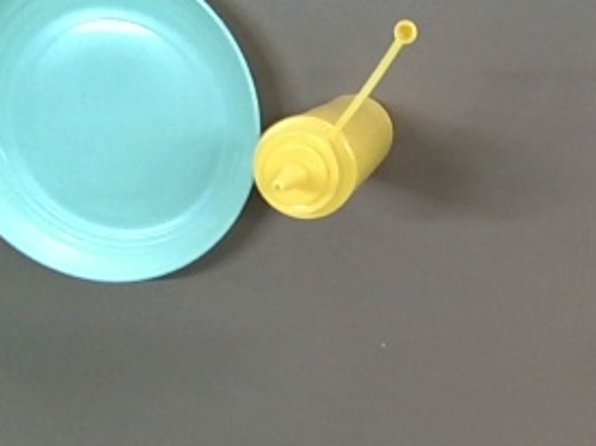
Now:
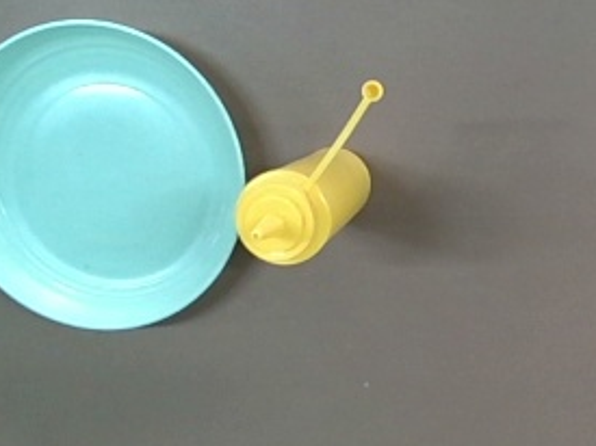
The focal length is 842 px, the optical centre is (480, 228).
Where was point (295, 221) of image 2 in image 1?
[319, 172]
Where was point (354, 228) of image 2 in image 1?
[376, 180]
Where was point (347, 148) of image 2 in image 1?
[373, 95]
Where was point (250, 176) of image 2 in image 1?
[267, 122]
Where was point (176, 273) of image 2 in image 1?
[186, 224]
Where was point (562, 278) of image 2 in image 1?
[593, 238]
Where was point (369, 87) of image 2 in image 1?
[401, 28]
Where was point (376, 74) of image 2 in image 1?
[405, 16]
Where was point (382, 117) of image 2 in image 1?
[408, 63]
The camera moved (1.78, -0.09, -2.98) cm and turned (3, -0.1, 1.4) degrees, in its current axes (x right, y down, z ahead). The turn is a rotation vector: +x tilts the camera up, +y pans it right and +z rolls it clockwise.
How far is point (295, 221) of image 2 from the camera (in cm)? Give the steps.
In image 1: (319, 172)
Lens distortion: small
Corrected for the turn = (319, 172) rotated by (-3, 0.1, -1.4) degrees = (320, 220)
Disparity in x = 320 - 295 = 25 px
Pixels from centre = 320 - 480 = -160 px
Depth = (focal length · move right - pixels from centre · move ahead) / disparity = (842 · 1.78 - (-160) · (-2.98)) / 25 = (1498.76 - 476.8) / 25 = 1021.96 / 25 = 40.9 cm
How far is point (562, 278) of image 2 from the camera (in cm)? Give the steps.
In image 1: (593, 238)
Lens distortion: small
Corrected for the turn = (593, 238) rotated by (-3, 0.1, -1.4) degrees = (595, 279)
Disparity in x = 595 - 562 = 33 px
Pixels from centre = 595 - 480 = 115 px
Depth = (focal length · move right - pixels from centre · move ahead) / disparity = (842 · 1.78 - 115 · (-2.98)) / 33 = (1498.76 - (-342.7)) / 33 = 1841.46 / 33 = 55.8 cm
